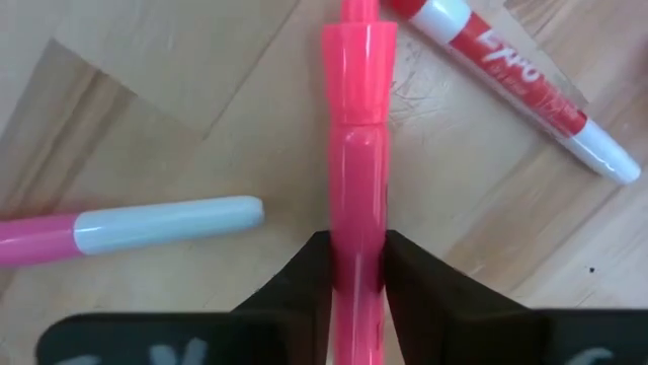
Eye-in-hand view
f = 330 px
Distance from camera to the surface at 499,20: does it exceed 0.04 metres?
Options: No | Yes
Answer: Yes
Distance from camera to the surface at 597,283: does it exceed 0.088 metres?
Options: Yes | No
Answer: Yes
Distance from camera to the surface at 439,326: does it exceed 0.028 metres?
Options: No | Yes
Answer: Yes
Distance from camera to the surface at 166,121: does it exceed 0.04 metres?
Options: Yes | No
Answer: Yes
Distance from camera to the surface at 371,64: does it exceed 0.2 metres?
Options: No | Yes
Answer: No
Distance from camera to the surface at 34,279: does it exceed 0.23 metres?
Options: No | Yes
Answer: No
